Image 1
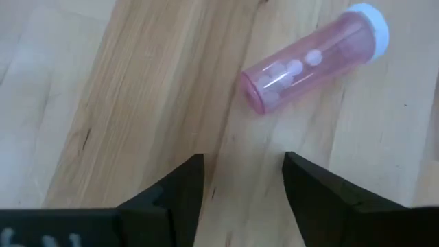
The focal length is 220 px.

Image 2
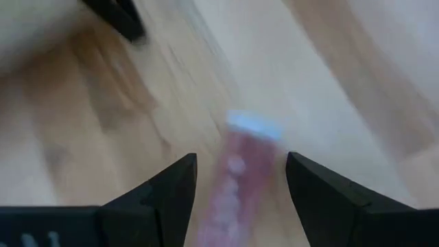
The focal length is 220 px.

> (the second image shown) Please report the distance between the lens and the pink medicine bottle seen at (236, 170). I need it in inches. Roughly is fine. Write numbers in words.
five inches
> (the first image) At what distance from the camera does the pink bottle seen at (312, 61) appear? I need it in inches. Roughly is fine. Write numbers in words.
four inches
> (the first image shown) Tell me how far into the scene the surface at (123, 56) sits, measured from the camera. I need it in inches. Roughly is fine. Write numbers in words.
four inches
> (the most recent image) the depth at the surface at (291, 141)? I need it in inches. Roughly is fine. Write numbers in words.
four inches
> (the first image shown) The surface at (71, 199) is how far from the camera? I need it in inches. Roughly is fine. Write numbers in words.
four inches
